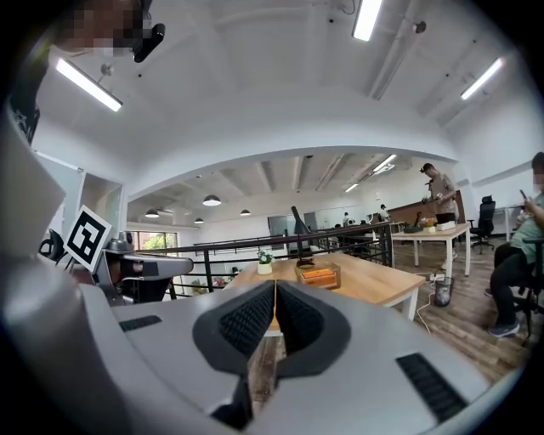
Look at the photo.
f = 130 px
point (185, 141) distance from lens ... 1.9 m
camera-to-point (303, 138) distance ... 1.6 m
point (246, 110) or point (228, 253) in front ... point (246, 110)
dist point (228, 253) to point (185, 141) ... 6.4 m
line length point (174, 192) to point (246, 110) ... 5.2 m
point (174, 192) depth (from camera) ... 5.0 m
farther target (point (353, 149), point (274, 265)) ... point (353, 149)
